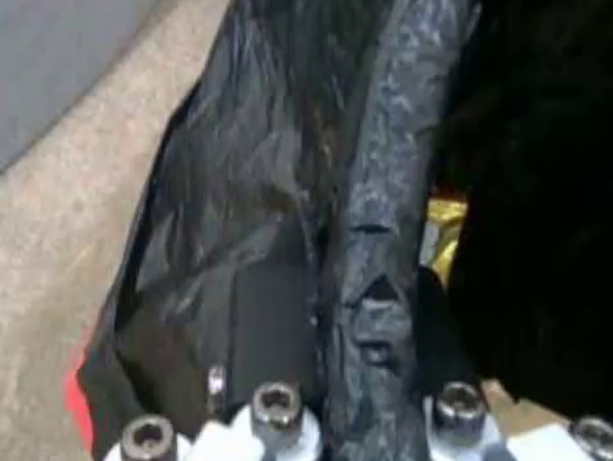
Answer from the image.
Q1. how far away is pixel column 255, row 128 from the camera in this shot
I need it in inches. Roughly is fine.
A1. Along the camera's viewing axis, pixel column 255, row 128 is 6in out.

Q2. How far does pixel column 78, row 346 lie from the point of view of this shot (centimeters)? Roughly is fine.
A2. From the lens, pixel column 78, row 346 is about 51cm away.

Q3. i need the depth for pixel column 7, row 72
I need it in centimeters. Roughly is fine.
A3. In camera coordinates, pixel column 7, row 72 has a depth of 54cm.

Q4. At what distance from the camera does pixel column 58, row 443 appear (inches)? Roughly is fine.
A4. Pixel column 58, row 443 sits 18in from the camera.

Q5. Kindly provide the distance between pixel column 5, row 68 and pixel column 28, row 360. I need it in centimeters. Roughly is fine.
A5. Pixel column 5, row 68 and pixel column 28, row 360 sit about 19cm from each other.

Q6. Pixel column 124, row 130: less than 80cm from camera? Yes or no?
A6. yes

